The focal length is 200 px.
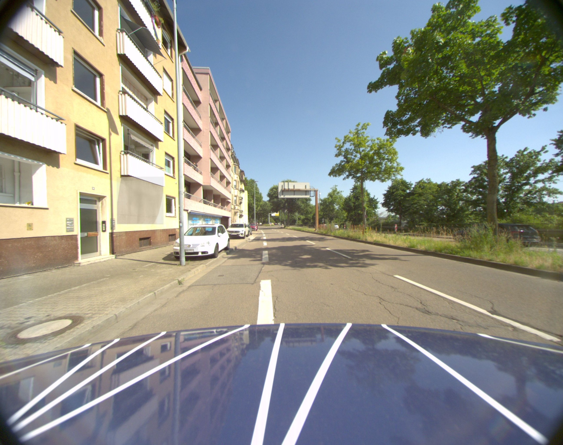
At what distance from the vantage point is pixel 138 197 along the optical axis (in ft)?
39.3

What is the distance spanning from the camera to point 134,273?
6693 millimetres

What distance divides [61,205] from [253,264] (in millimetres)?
6777

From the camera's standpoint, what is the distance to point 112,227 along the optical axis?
8669 millimetres

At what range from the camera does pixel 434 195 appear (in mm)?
26058

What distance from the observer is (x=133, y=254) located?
993 cm

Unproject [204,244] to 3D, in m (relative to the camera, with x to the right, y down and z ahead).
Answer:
(-3.21, 0.82, 8.14)

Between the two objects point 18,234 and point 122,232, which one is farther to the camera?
point 122,232

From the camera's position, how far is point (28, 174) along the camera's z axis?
635cm

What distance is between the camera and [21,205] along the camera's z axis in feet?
20.8

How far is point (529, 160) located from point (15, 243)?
3372 cm

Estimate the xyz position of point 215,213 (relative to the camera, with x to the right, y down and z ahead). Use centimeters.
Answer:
(-852, -137, 2503)

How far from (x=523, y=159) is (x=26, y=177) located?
33.8 m

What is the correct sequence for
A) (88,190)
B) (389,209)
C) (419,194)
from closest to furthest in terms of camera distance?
1. (88,190)
2. (419,194)
3. (389,209)

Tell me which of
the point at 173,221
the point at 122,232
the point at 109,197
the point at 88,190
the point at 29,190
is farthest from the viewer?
the point at 173,221

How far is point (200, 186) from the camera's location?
20.1 meters

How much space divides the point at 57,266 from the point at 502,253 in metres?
15.0

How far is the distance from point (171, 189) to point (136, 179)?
4.05 meters

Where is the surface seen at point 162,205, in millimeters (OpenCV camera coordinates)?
(-7636, -1235, 12559)

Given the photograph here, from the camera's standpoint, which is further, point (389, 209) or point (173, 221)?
point (389, 209)

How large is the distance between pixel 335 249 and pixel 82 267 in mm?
11847

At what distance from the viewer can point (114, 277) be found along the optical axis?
19.9 ft

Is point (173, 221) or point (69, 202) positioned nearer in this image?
point (69, 202)
